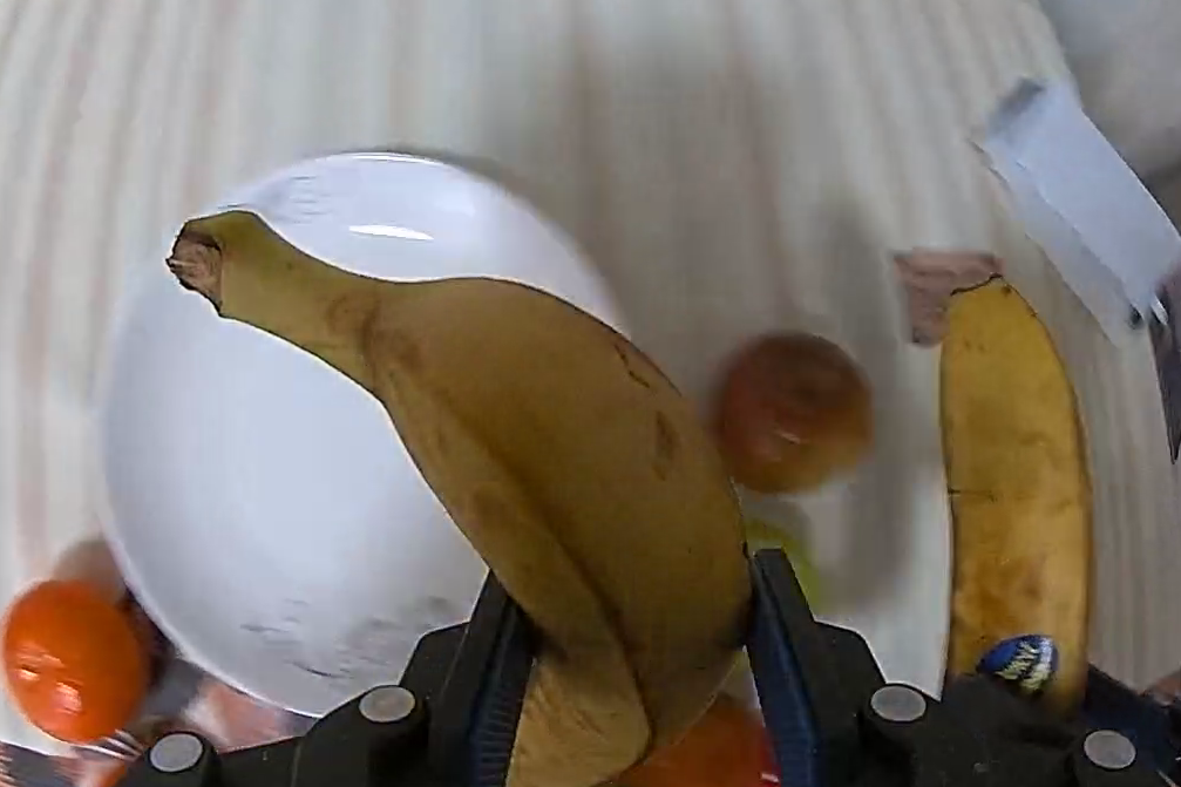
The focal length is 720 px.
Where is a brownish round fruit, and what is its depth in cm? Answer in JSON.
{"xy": [789, 409], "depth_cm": 26.7}
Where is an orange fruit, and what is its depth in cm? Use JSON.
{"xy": [68, 657], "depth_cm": 18.9}
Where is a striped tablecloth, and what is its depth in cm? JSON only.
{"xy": [748, 76], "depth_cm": 35.2}
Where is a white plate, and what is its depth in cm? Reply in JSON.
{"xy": [256, 438], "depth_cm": 25.8}
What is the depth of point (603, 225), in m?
0.32
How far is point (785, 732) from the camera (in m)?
0.08
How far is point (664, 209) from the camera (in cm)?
32.6
